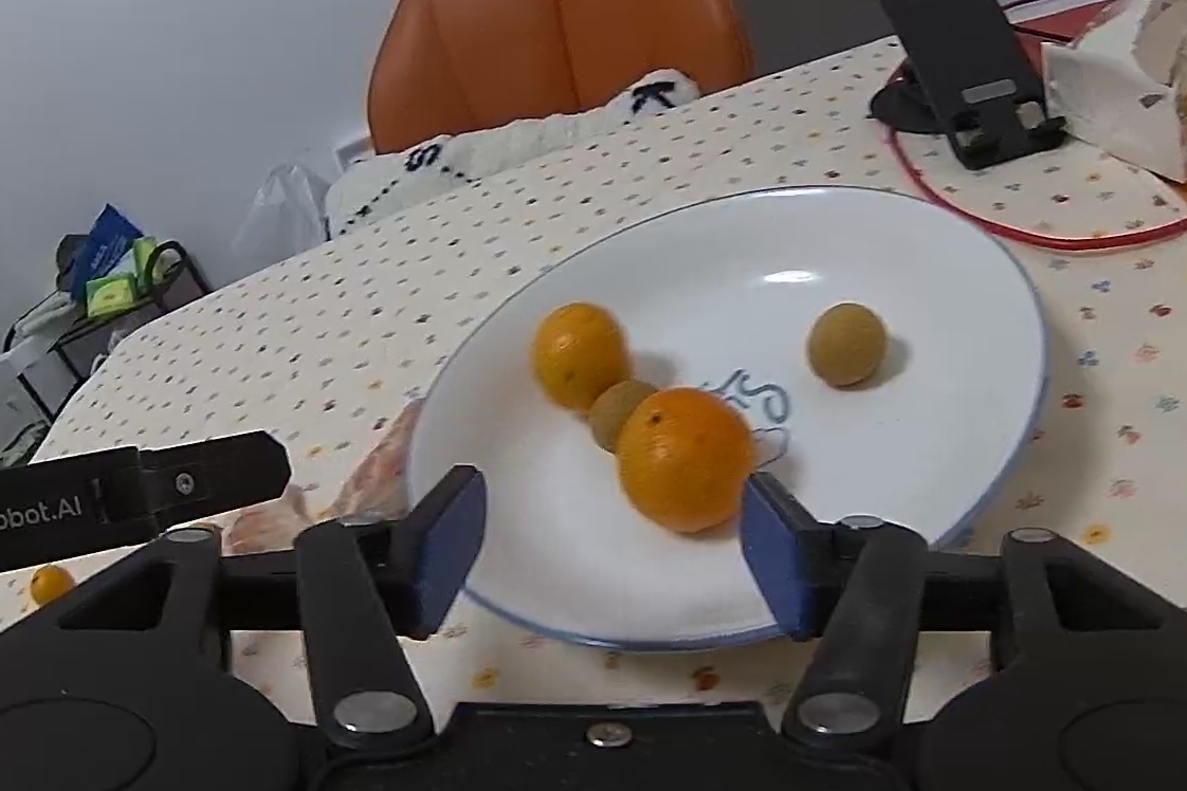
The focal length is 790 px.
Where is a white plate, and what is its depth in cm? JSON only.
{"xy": [718, 292], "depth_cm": 32.0}
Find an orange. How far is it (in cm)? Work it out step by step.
Pixel: (682, 455)
Edge pixels: (660, 523), (708, 392)
Apparent size = sqrt((708 - 660)^2 + (523 - 392)^2) = 140 px
Real size: about 4.0 cm
Depth = focal length * real size / apparent size = 790 * 4.0 / 140 = 22.6 cm
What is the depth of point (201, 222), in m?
1.860
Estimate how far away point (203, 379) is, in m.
0.469
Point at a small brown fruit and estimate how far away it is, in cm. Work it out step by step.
Pixel: (847, 339)
Edge pixels: (817, 375), (876, 316)
Apparent size = sqrt((876 - 817)^2 + (375 - 316)^2) = 83 px
Real size: about 2.8 cm
Depth = focal length * real size / apparent size = 790 * 2.8 / 83 = 26.7 cm
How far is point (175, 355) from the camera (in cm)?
52.2
